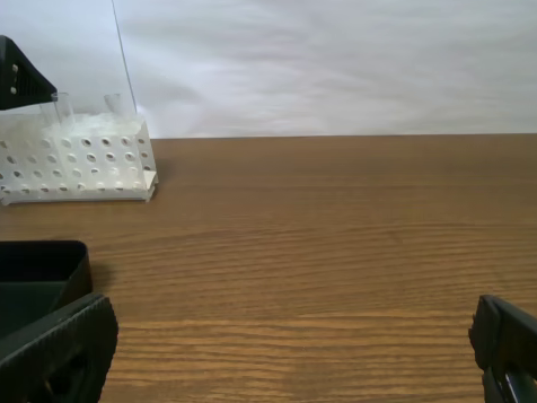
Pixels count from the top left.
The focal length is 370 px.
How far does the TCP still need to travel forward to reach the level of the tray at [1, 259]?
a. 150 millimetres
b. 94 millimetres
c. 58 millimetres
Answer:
a. 150 millimetres
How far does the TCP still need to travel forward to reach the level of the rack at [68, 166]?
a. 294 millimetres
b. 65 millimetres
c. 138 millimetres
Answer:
a. 294 millimetres
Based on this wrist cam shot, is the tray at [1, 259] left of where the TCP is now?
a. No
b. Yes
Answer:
b. Yes
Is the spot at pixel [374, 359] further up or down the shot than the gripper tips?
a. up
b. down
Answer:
b. down
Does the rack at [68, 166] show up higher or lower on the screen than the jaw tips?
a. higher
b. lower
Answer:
a. higher
